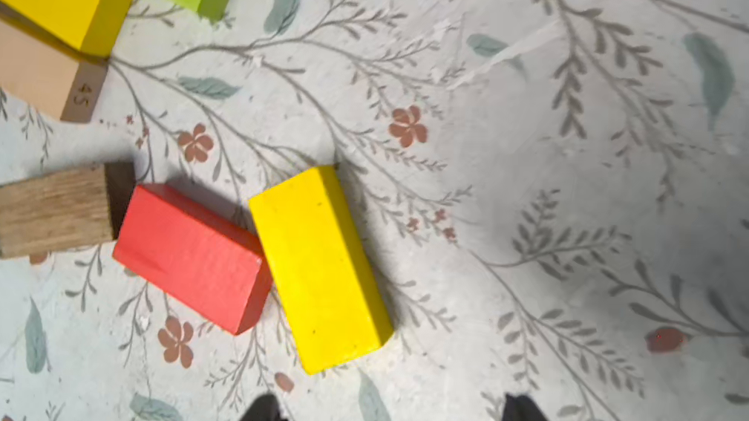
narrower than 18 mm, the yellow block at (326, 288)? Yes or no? no
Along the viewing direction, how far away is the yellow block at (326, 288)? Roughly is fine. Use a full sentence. Measured from the camera, the yellow block at (326, 288) is 169 mm away.
